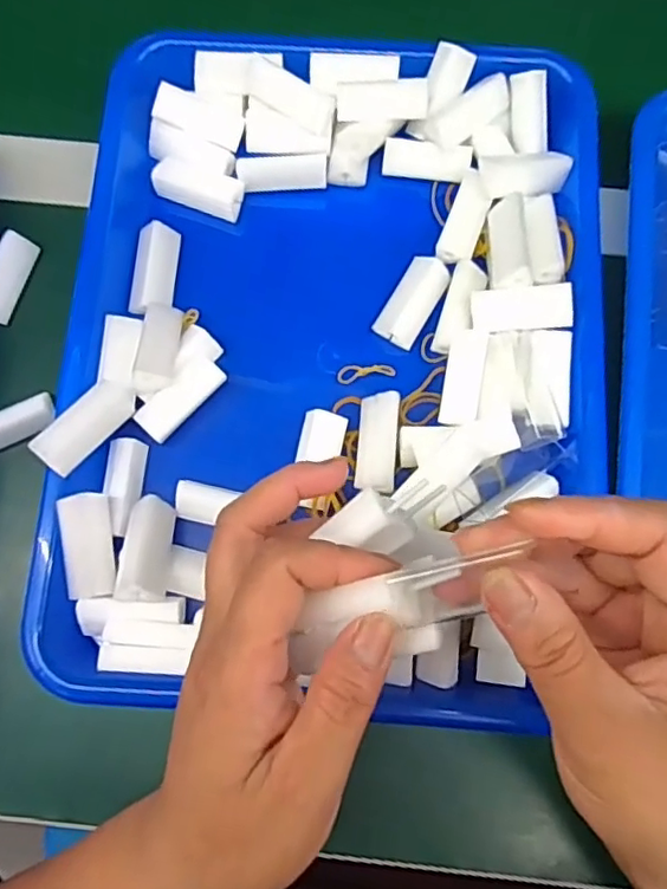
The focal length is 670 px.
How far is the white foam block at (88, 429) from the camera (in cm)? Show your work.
Edges: (44, 464), (129, 385)
Real span ~ 5.2 cm
Apparent span = sqrt((129 - 44)**2 + (464 - 385)**2) = 116 px
Distance from the camera = focal length * real span / apparent span = 670 * 5.2 / 116 = 30.0 cm
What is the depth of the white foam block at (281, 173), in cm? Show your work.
Edges: (236, 175), (327, 171)
Real span ~ 4.8 cm
Apparent span = sqrt((327 - 236)**2 + (175 - 171)**2) = 91 px
Distance from the camera = focal length * real span / apparent span = 670 * 4.8 / 91 = 35.3 cm
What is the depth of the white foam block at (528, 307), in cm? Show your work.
Edges: (470, 311), (573, 305)
Real span ~ 4.9 cm
Apparent span = sqrt((573 - 470)**2 + (311 - 305)**2) = 103 px
Distance from the camera = focal length * real span / apparent span = 670 * 4.9 / 103 = 31.9 cm
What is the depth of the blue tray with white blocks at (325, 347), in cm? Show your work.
Edges: (382, 43), (382, 720)
Real span ~ 33.2 cm
Apparent span = 720 - 43 = 677 px
Distance from the camera = focal length * real span / apparent span = 670 * 33.2 / 677 = 32.9 cm
